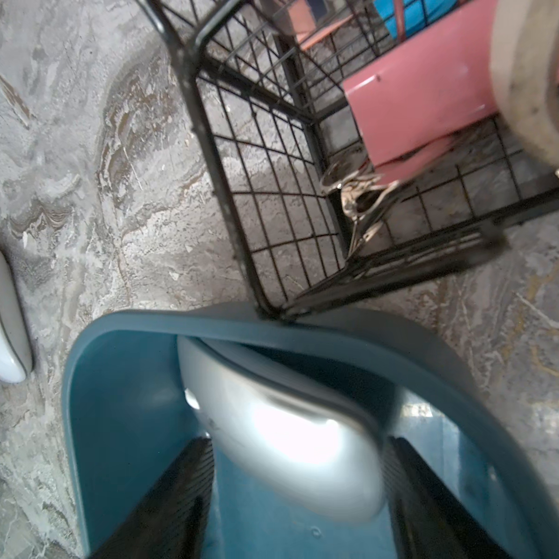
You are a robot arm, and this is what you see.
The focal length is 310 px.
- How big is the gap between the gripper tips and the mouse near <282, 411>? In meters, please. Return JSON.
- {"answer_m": 0.013}
